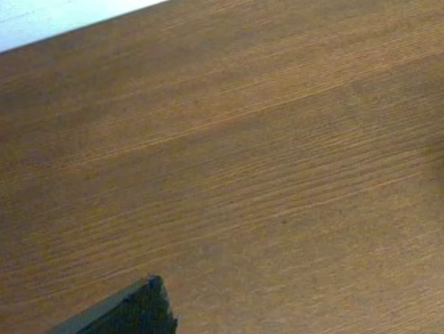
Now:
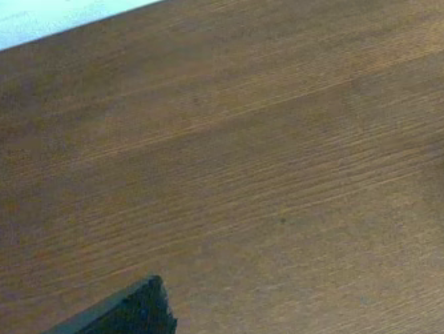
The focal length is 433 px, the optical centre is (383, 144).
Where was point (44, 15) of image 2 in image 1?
[45, 16]
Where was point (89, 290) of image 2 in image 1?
[90, 292]
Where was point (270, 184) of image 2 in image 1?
[271, 185]
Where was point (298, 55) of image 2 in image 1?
[299, 56]
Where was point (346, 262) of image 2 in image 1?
[347, 264]
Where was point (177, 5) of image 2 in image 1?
[178, 7]
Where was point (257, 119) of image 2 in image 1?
[258, 120]
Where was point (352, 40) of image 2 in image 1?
[353, 41]
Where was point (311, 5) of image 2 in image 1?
[312, 7]
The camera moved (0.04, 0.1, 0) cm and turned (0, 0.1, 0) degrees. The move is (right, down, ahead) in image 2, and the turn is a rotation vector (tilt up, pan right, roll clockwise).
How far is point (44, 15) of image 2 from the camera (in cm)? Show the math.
Match in image 1: (45, 16)
Lens distortion: too large to triangulate
Estimated depth ≈ 41.2 cm
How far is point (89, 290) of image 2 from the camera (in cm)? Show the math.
Match in image 1: (90, 292)
Lens distortion: small
Without the rotation = (90, 292) rotated by (0, -0.1, 0) degrees = (89, 292)
Shift in y = 292 - 290 = 2 px, too small to triangulate
Estimated depth ≈ 37.8 cm
